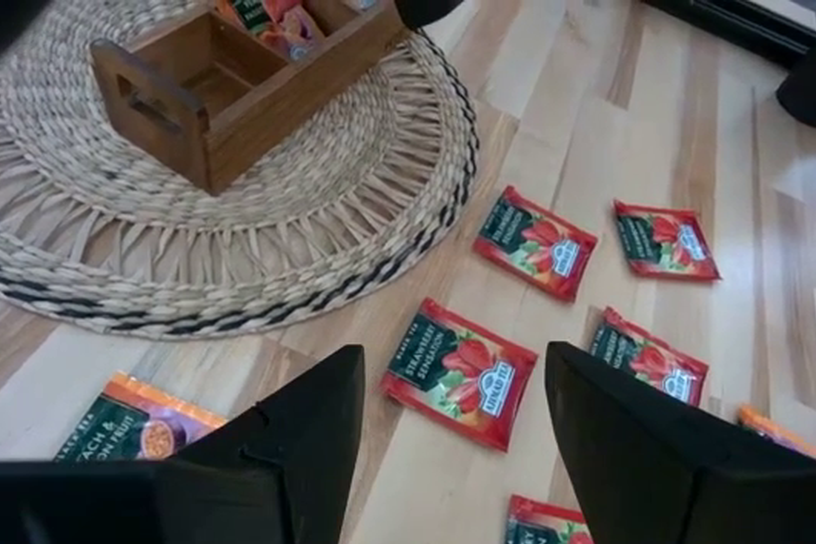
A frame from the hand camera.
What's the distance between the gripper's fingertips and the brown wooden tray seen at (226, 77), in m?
0.307 m
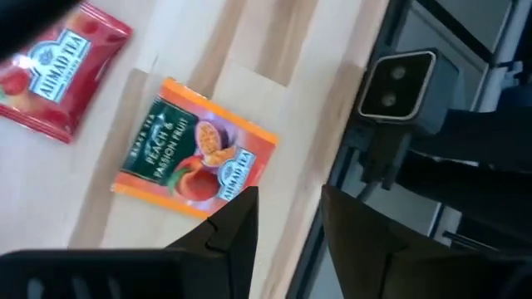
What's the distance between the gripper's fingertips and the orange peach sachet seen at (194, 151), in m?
0.071 m
